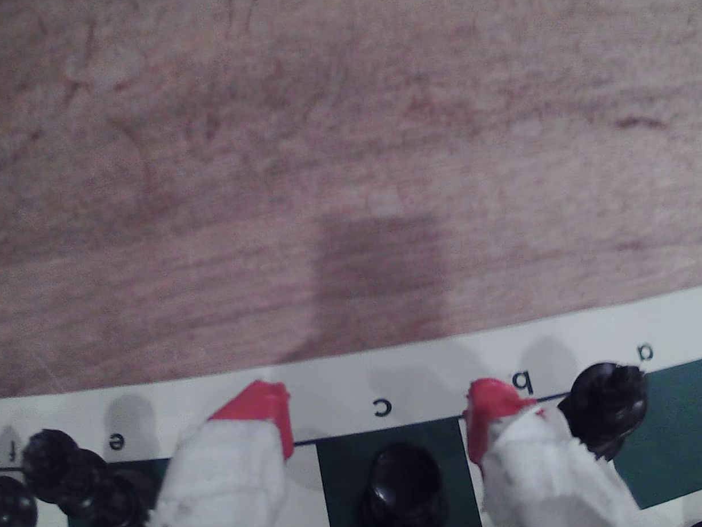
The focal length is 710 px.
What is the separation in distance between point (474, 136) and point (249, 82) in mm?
84

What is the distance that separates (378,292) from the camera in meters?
0.200

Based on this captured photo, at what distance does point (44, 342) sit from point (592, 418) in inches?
6.34

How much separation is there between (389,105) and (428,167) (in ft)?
0.099

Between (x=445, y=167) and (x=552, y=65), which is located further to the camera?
(x=552, y=65)

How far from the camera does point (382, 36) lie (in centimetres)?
25.4

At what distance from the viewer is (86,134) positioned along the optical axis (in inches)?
9.53

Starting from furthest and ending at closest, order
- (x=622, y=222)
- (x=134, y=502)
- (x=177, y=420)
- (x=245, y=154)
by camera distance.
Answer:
(x=245, y=154) > (x=622, y=222) > (x=177, y=420) > (x=134, y=502)

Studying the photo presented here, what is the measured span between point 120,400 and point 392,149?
0.382 ft

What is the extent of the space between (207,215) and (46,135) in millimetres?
86

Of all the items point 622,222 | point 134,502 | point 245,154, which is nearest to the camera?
point 134,502

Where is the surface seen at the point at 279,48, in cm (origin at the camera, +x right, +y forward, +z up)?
(-2.8, 25.4, 8.1)

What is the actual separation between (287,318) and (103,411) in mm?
62

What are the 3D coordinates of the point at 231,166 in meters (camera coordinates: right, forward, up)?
(-0.040, 0.228, 0.032)

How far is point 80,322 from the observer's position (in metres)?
0.203

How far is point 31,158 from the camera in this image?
24.0 centimetres

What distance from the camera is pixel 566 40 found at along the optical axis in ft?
0.816

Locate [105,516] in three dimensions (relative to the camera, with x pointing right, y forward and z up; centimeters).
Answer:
(-6.2, 15.3, -6.2)

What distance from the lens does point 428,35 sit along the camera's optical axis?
0.252m

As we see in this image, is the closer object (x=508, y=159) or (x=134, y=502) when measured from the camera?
(x=134, y=502)

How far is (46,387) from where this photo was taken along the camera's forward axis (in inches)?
7.57

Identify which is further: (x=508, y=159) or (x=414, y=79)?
(x=414, y=79)

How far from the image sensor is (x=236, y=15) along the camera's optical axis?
268 mm
